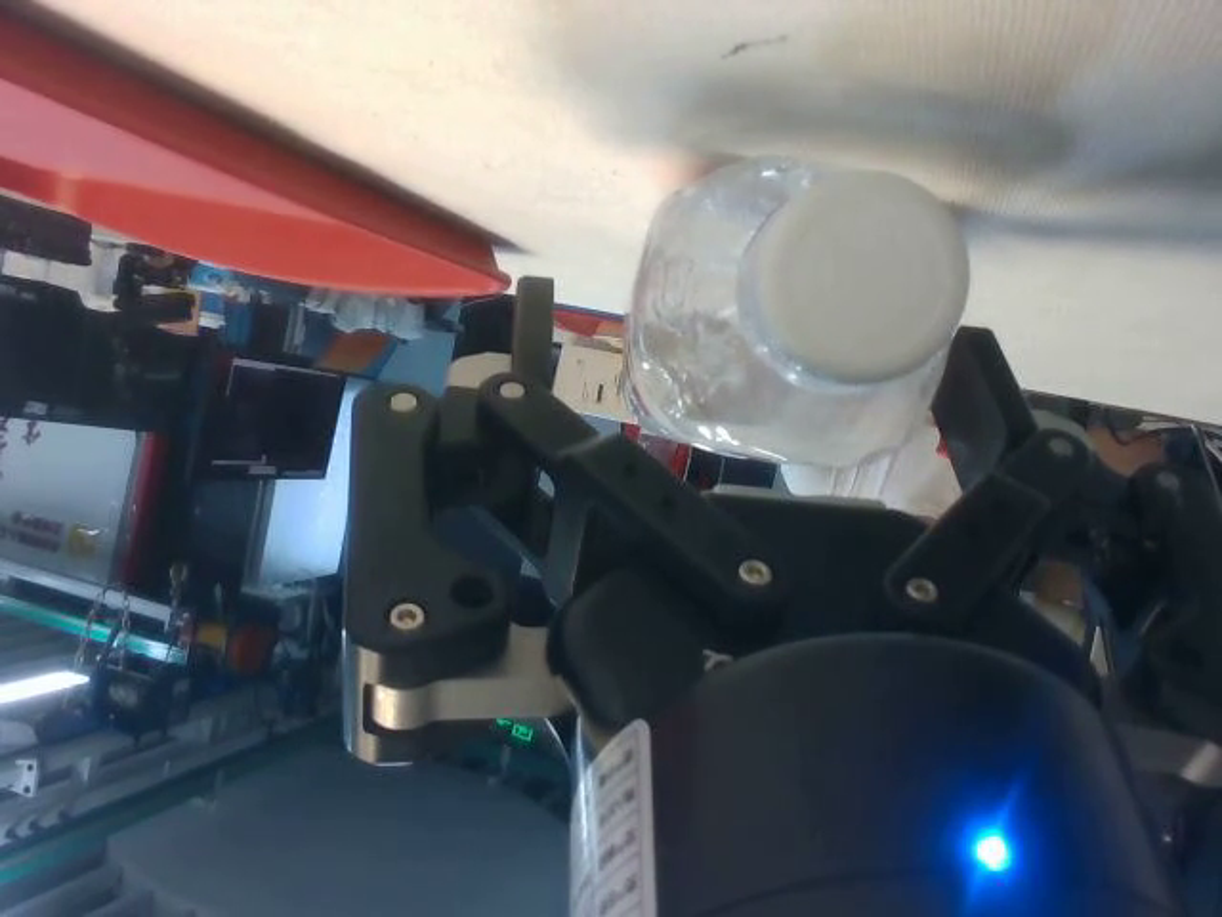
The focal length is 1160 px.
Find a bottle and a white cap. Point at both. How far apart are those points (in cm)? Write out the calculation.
Bottle: at (799, 297), depth ≈ 17.4 cm
White cap: at (860, 266), depth ≈ 17.1 cm
Gap in the image plane ≈ 0.9 cm
Depth gap = 17.4 − 17.1 = 0.3 cm
Distance = √(gap in the image plane² + depth gap²) = √(0.9² + 0.3²) = 0.9 cm
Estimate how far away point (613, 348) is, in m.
1.574
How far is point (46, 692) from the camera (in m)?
3.801
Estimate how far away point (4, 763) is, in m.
3.264
